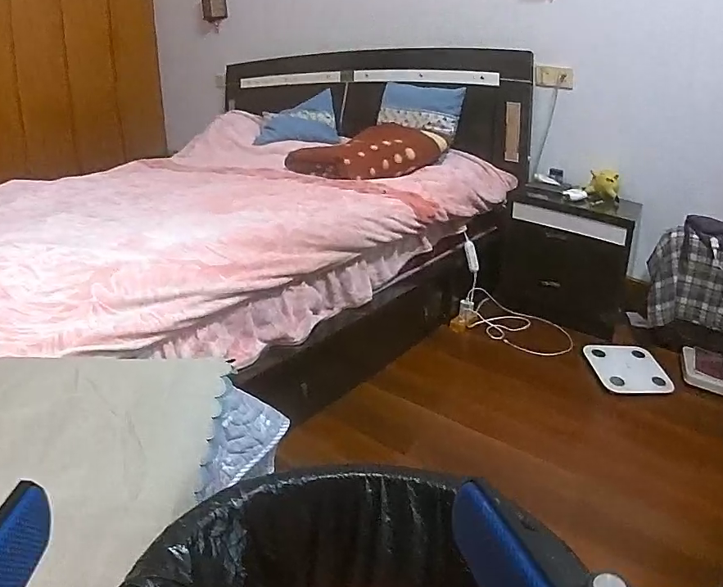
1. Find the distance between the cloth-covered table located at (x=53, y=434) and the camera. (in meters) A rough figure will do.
0.46 meters
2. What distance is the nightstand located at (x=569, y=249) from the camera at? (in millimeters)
1747 millimeters
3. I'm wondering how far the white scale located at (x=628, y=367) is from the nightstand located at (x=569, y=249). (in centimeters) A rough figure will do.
47 centimeters
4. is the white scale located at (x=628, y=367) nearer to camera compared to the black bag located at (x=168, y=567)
no
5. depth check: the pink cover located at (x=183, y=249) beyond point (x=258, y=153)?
no
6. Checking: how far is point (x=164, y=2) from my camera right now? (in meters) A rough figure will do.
3.18 meters
